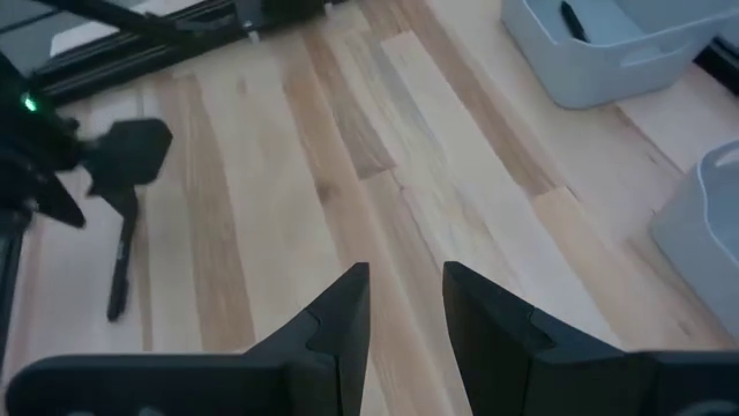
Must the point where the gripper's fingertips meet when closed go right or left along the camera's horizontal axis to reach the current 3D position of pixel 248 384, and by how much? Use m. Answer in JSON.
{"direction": "left", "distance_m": 0.022}

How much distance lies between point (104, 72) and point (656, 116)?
651mm

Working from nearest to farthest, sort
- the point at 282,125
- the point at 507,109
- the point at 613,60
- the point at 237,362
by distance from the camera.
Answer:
1. the point at 237,362
2. the point at 613,60
3. the point at 507,109
4. the point at 282,125

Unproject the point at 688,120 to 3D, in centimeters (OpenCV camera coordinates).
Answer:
(29.5, -8.3, 34.4)

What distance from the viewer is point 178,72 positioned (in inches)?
19.59

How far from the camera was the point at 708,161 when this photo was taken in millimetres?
248

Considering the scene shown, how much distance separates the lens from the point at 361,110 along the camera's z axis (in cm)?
41.3

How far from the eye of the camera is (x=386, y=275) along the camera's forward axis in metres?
0.319

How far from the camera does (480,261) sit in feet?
1.025

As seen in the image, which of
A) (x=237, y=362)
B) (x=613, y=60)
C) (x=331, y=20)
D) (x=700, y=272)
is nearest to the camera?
(x=237, y=362)

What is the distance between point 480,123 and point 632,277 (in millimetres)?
192

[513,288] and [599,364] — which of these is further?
[513,288]

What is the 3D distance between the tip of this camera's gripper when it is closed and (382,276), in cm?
21.4

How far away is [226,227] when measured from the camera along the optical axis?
1.208 feet

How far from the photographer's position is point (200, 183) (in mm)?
400

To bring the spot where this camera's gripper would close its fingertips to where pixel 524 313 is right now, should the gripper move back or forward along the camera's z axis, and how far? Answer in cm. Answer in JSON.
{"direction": "back", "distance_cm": 3.7}

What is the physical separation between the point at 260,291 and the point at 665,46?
1.311ft

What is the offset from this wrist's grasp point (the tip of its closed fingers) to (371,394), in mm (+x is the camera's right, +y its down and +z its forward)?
(-11, 118, 168)

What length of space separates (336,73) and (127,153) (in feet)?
0.816

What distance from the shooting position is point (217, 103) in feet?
1.496

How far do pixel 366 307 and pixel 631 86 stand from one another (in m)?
0.380

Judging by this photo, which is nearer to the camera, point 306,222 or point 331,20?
point 306,222

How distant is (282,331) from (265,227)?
1.009 ft

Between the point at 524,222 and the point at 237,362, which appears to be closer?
the point at 237,362

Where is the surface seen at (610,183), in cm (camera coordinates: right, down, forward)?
(21.0, -2.4, 32.7)

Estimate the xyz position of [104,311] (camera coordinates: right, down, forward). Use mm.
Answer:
(-249, 94, 345)

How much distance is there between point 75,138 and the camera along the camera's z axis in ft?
0.951
